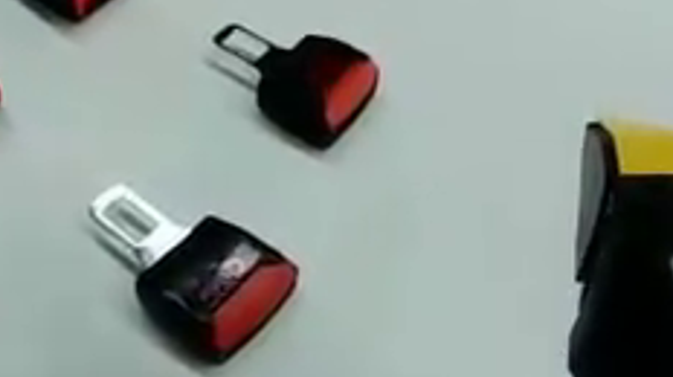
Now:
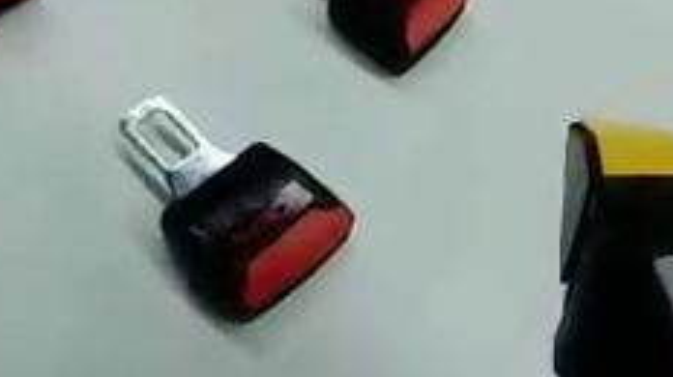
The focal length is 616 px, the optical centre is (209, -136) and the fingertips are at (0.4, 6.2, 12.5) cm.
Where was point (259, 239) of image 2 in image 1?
[220, 294]
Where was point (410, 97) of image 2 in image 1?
[336, 167]
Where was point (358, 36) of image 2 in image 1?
[285, 120]
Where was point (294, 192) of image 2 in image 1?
[244, 253]
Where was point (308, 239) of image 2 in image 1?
[261, 291]
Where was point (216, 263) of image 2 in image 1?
[187, 319]
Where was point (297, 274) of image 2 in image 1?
[256, 321]
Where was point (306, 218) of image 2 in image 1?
[257, 274]
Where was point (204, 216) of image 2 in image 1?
[172, 280]
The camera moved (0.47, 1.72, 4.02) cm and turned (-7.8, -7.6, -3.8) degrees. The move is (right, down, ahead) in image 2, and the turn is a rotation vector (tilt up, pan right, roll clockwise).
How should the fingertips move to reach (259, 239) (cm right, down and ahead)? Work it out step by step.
Match in image 1: (220, 294)
Lens distortion: too large to triangulate
Estimated depth ≈ 16.0 cm
Right of the camera ≈ 1.5 cm
Down from the camera ≈ 11.3 cm
Offset = (right, down, depth) - fingertips = (1.5, 11.3, 16.0) - (0.4, 6.2, 12.5) = (1.1, 5.1, 3.5) cm
Between the fingers? no
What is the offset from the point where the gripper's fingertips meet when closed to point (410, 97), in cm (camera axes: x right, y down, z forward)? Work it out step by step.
Match in image 1: (336, 167)
Lens distortion: too large to triangulate
Estimated depth ≈ 23.5 cm
Right of the camera ≈ 8.4 cm
Down from the camera ≈ 9.8 cm
Offset = (right, down, depth) - fingertips = (8.4, 9.8, 23.5) - (0.4, 6.2, 12.5) = (8.0, 3.6, 11.0) cm
Between the fingers? no
